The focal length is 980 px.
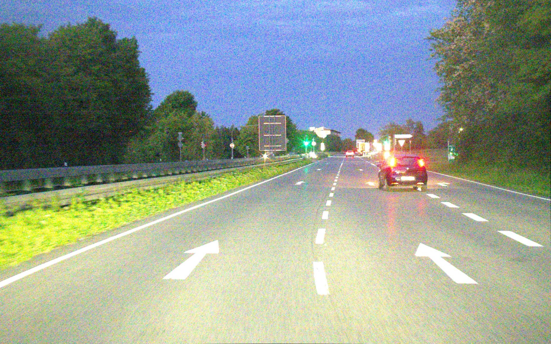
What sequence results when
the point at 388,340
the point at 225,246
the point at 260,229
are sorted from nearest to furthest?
the point at 388,340
the point at 225,246
the point at 260,229

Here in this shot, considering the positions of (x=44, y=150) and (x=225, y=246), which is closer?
(x=225, y=246)

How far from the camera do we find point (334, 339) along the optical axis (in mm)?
8087

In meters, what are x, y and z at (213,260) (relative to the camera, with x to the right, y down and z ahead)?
(-0.84, 1.26, 13.62)

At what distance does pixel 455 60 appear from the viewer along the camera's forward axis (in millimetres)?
73042

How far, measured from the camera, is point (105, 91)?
7339 centimetres

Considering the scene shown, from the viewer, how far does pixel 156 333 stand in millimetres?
8253

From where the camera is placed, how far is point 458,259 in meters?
14.2

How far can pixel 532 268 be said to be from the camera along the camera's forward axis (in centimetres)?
1322

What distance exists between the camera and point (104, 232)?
696 inches

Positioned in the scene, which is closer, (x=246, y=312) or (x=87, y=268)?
(x=246, y=312)

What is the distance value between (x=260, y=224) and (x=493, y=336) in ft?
39.9

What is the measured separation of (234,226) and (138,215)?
2272 mm

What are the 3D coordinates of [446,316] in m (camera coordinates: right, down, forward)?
(1.63, 1.39, 9.27)

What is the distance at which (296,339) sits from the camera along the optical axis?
26.6 feet

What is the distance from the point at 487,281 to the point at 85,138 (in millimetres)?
62709

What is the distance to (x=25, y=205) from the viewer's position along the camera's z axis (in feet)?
53.1

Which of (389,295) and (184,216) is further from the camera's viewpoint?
(184,216)

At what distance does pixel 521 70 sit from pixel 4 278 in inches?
1839

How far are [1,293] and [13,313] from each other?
1322 mm

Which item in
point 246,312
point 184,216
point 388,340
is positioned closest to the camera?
point 388,340

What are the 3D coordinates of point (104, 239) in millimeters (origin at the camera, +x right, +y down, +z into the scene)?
(-2822, 1170, 16351)

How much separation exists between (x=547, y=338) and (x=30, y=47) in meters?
52.8
